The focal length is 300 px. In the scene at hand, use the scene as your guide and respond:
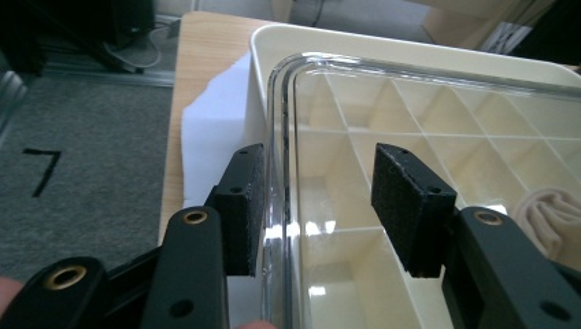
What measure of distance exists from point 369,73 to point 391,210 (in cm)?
11.4

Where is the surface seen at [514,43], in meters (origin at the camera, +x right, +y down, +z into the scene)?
(1.226, -0.655, 1.598)

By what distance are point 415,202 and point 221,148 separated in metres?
0.163

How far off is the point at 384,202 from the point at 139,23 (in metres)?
1.464

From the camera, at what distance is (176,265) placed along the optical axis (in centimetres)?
5.7

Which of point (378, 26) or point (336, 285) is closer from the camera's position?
point (336, 285)

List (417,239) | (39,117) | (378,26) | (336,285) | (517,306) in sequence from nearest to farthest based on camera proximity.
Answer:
(517,306) → (417,239) → (336,285) → (39,117) → (378,26)

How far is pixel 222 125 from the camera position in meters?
0.229

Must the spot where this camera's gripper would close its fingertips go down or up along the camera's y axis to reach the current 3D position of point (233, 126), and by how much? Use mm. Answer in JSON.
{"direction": "up", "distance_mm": 35}

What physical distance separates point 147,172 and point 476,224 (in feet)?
3.272

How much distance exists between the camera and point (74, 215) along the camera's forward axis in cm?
80.1

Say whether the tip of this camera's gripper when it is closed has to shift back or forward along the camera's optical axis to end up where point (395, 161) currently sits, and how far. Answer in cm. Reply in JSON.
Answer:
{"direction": "back", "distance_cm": 2.4}

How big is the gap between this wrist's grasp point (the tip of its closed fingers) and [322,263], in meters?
0.078

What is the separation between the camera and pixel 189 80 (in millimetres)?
280

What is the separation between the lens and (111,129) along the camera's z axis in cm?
99.5

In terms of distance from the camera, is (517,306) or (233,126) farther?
(233,126)

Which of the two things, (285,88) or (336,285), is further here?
(336,285)

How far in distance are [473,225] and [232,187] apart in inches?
2.25

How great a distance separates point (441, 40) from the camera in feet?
6.395

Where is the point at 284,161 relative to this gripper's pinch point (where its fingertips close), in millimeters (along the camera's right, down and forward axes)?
(-12, -8, -4)

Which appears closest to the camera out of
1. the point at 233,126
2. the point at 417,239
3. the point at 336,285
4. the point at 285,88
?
the point at 417,239

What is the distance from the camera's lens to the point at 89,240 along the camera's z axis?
774 mm

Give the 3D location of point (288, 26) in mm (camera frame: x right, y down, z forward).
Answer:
(0, -86, 186)

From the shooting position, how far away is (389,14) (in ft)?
6.953

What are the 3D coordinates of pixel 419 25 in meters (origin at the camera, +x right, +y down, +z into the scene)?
(0.952, -1.005, 2.142)

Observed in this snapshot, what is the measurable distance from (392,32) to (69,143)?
1897mm

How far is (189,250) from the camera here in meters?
0.061
